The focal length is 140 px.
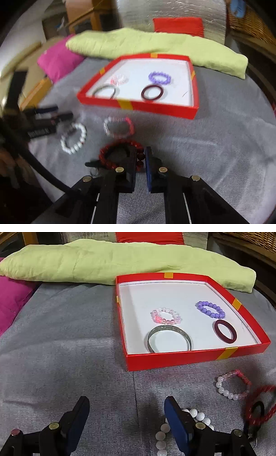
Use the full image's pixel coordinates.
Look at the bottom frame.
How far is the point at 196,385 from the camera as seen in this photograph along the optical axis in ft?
0.496

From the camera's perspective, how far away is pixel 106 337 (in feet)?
0.687

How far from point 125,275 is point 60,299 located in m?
0.174

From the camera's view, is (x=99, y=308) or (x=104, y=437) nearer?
(x=104, y=437)

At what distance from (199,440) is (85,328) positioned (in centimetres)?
22.2

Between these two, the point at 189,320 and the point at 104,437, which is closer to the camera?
the point at 104,437

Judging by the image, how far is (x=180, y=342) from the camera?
19.1 cm

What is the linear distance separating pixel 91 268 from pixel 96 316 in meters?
0.155

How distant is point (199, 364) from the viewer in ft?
0.559

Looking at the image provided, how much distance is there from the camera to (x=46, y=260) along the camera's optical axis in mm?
261

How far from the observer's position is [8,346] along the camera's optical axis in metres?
0.203

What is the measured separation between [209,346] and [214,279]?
291mm

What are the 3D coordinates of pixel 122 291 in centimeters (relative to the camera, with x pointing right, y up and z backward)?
(-3.3, 12.3, -30.6)

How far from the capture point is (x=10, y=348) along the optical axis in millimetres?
199

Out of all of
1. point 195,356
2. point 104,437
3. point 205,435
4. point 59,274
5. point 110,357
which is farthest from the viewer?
point 59,274

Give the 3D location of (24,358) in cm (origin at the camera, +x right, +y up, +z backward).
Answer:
(-19.3, -1.9, -18.0)

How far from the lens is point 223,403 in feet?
0.434
